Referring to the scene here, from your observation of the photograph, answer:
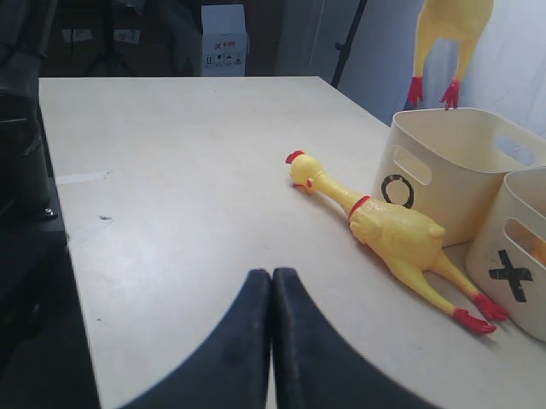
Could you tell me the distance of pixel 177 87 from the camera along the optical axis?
0.944 m

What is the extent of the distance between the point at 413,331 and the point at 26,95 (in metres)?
0.481

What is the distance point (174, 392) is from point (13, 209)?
51.7 centimetres

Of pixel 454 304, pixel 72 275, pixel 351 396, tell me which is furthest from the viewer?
pixel 454 304

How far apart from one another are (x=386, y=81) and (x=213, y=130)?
32.89 inches

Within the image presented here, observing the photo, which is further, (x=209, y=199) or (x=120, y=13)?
(x=120, y=13)

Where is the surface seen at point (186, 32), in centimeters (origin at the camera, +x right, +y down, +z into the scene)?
(-36.8, -66.2, 181.8)

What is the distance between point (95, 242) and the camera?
0.513 meters

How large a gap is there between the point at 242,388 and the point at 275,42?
216.6 centimetres

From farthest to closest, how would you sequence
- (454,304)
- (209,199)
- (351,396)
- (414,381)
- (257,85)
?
(257,85), (209,199), (454,304), (414,381), (351,396)

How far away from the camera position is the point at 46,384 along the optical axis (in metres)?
0.371

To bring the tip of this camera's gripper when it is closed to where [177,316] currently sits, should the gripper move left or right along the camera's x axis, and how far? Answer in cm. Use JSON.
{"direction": "left", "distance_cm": 9.9}

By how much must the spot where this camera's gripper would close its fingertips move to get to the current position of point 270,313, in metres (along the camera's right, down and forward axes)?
(0.000, -0.003, -0.025)

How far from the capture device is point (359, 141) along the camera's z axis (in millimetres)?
879

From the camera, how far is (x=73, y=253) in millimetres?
493

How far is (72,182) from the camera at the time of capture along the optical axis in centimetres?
59.9

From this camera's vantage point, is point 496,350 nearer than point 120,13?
Yes

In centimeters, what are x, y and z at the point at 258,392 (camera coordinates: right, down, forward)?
(-0.2, 3.1, 6.3)

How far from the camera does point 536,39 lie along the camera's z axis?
0.828 metres

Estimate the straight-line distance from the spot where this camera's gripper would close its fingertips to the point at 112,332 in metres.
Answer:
0.354

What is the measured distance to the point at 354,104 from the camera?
1045 mm

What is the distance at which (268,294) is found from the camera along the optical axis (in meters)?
0.099

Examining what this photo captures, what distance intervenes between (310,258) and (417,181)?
0.186m

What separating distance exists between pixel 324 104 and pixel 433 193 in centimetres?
49.6

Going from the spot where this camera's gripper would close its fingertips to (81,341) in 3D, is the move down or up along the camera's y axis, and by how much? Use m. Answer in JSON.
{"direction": "down", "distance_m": 0.117}

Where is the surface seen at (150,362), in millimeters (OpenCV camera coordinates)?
(-114, 166, 399)

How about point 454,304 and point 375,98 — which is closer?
point 454,304
